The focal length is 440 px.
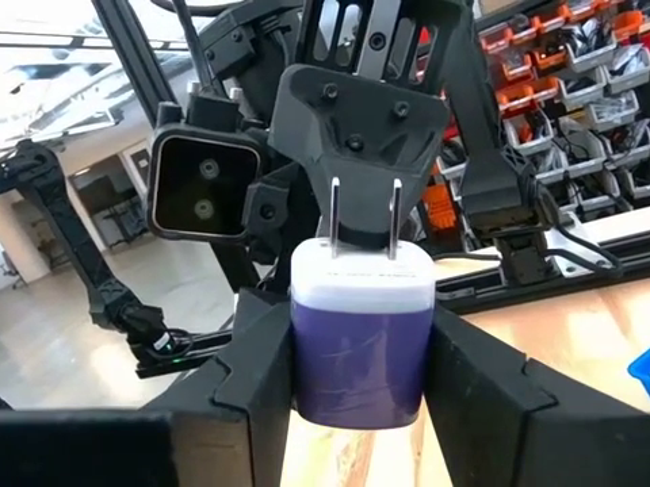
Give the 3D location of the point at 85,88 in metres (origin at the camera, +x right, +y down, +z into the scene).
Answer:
(-2.463, -1.595, 4.387)

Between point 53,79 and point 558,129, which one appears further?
point 53,79

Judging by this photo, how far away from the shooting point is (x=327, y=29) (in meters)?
0.161

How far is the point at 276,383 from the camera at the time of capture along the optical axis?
0.248 feet

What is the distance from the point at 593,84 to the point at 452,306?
173.4 cm

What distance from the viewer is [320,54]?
6.38 inches

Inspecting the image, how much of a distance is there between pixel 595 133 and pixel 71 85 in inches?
180.81

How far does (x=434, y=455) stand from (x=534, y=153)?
194.9 centimetres

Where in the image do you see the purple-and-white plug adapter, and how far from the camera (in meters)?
[362,329], 0.086 meters

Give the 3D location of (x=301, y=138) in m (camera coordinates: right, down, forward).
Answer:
(-0.008, -0.033, 0.140)

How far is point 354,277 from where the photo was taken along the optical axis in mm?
87

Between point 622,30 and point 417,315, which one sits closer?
point 417,315

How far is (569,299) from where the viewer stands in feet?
1.603

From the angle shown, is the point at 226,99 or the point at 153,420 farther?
the point at 226,99

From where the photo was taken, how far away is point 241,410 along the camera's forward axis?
0.058 meters

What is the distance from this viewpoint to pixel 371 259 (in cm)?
9.4

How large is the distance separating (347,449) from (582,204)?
202.0 centimetres

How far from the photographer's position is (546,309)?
19.15 inches
